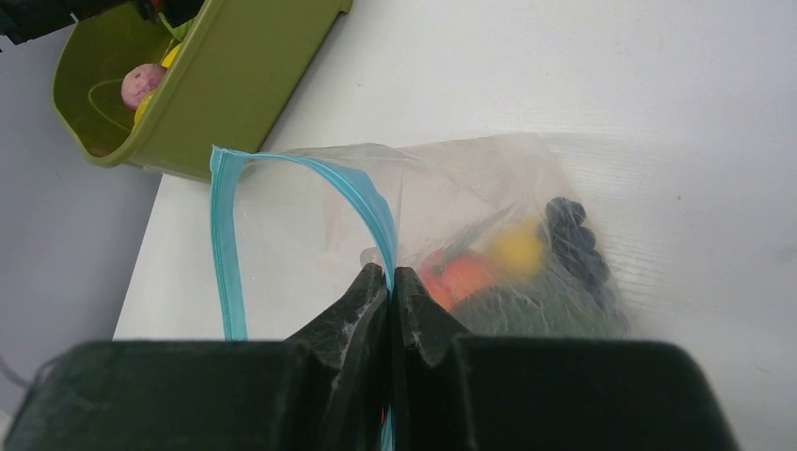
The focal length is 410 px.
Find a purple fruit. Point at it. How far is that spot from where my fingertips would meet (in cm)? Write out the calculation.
Where the fingertips would meet: pixel (388, 273), depth ≈ 14.9 cm
Purple fruit: pixel (142, 80), depth ≈ 54.5 cm
Forward = object depth - fingertip depth = 54.5 - 14.9 = 39.6 cm
Right of the fingertips ≈ -34.1 cm
Down from the fingertips ≈ -21.3 cm
Straight-line distance = sqrt(forward^2 + right^2 + down^2) = sqrt(39.6^2 + (-34.1)^2 + (-21.3)^2) = 56.4 cm
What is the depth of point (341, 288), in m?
0.45
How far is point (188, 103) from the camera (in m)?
0.42
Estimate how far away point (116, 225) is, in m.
0.66
